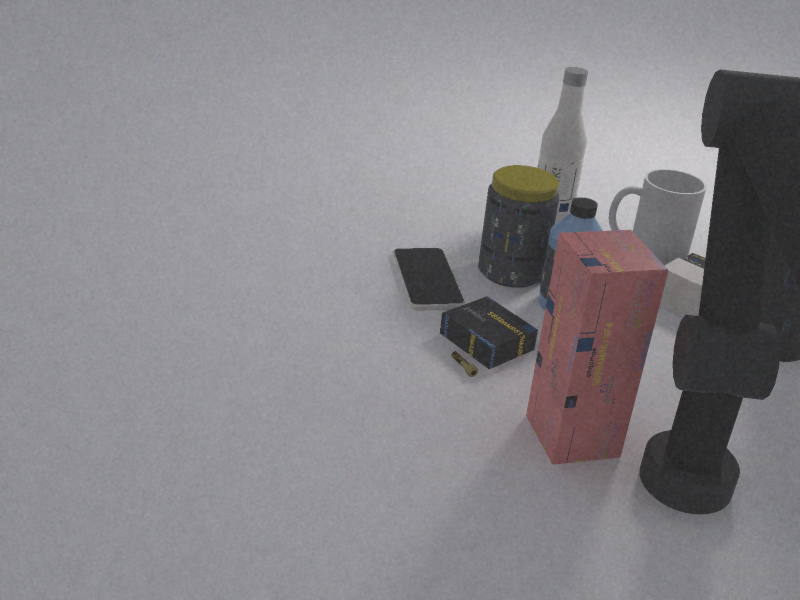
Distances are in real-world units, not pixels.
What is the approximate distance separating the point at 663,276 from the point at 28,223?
2.758 ft

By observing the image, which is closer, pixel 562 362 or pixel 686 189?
pixel 562 362

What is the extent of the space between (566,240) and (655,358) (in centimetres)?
29.7

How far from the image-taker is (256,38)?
6.599 ft

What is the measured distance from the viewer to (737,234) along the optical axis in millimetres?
772

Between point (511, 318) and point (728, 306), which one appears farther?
point (511, 318)

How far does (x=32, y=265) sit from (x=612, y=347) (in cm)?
71.5

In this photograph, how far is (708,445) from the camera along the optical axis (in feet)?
2.675

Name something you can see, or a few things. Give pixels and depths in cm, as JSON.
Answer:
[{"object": "box", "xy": [593, 343], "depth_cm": 81.3}]

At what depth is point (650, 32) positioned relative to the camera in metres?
2.297

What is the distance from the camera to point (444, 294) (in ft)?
3.689

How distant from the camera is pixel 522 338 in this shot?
102.2cm

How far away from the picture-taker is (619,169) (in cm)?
152.4

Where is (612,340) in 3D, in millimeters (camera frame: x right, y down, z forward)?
(188, 36, 817)

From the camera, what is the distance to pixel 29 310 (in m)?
1.045

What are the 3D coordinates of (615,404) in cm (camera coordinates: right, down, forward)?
(20.1, 9.8, 85.9)

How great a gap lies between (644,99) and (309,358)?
1.127m

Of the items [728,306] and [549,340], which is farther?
[549,340]
